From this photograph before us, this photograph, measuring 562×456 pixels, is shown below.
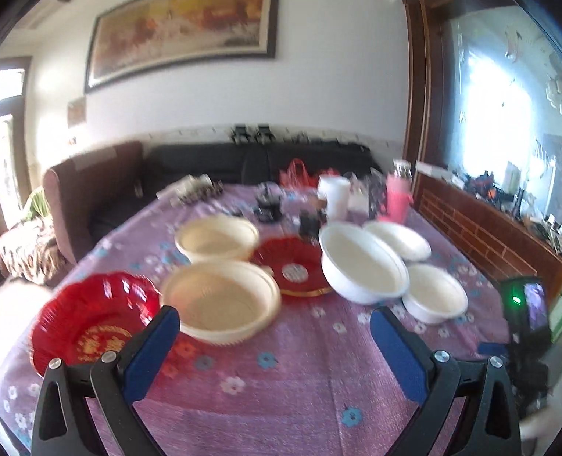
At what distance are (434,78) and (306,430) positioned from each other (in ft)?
6.244

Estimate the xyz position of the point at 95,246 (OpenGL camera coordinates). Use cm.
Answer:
(-124.8, -10.0, -113.6)

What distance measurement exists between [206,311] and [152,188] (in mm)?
1580

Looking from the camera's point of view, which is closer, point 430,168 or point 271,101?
point 430,168

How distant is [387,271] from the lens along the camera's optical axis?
334 millimetres

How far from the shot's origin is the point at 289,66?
1.481m

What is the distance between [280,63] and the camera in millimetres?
1466

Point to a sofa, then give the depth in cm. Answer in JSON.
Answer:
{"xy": [93, 191], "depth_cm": 108.1}

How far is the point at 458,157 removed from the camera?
4.150 feet

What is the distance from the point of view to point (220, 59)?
1.415m

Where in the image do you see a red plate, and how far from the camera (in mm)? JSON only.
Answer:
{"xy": [93, 319], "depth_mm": 218}

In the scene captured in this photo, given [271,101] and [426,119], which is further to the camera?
[271,101]

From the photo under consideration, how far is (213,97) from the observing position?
1561mm

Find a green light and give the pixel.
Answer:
(516, 299)

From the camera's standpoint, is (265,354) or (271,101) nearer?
(265,354)

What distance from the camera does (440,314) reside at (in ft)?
0.772

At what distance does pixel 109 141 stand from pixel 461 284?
2.580 metres

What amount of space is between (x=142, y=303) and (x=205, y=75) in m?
1.877

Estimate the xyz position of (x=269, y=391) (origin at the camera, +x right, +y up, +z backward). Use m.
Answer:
(-0.010, -0.167, -0.187)

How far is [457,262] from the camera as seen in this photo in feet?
1.374
